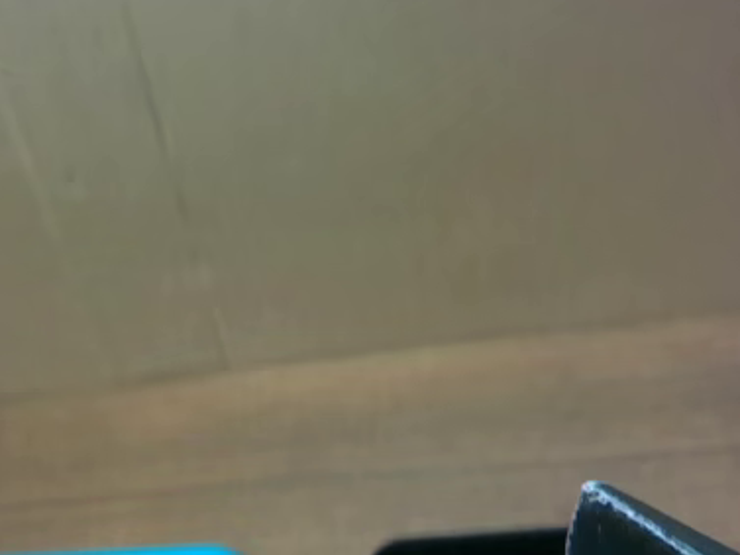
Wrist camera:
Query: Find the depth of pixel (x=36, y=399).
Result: 27 inches
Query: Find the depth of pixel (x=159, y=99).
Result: 22 inches
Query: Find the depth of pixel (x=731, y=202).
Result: 24 inches
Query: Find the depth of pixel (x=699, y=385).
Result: 23 inches
